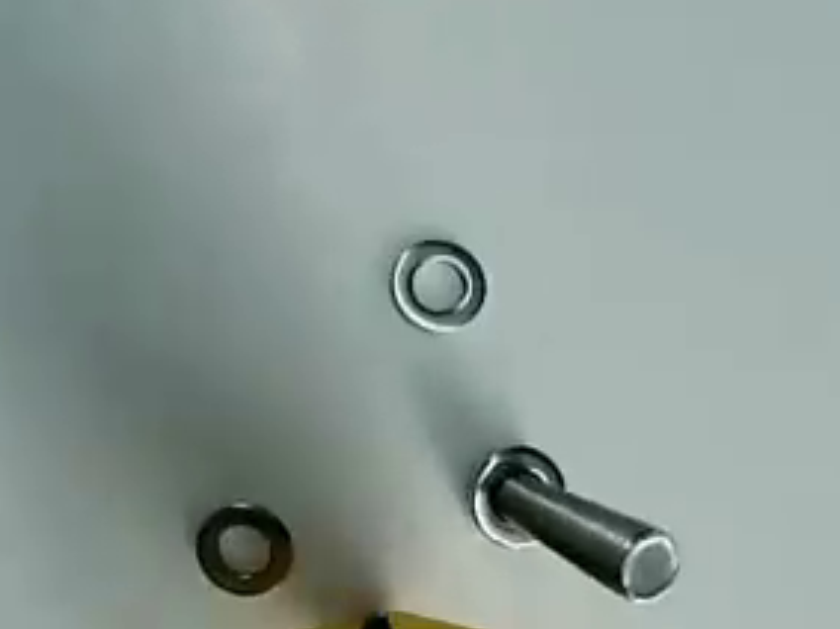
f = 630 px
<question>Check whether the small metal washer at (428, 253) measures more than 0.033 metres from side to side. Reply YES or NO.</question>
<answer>NO</answer>
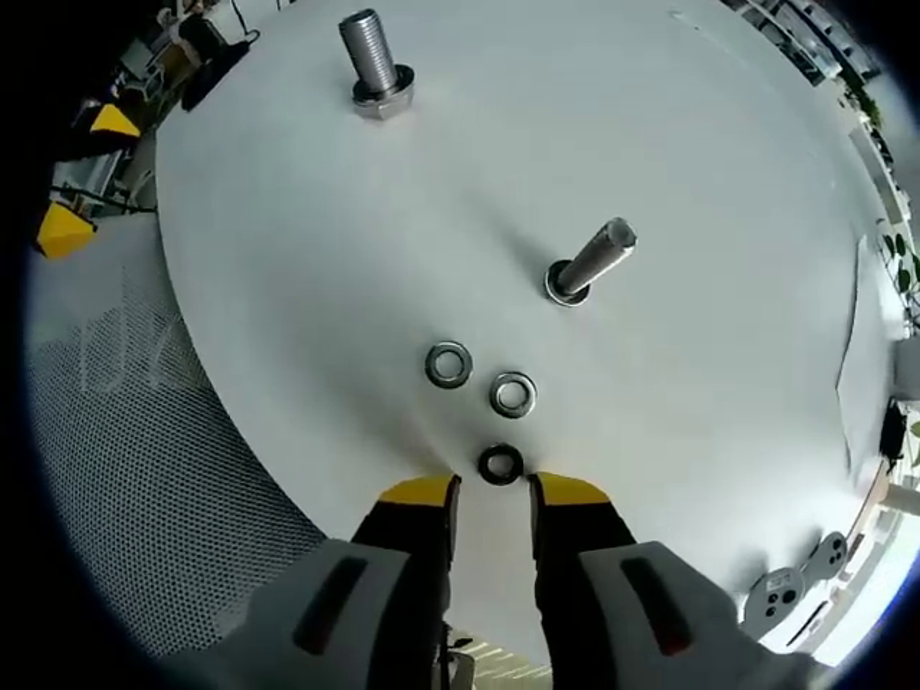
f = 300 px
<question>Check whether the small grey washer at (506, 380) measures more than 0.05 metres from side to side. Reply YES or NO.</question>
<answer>NO</answer>
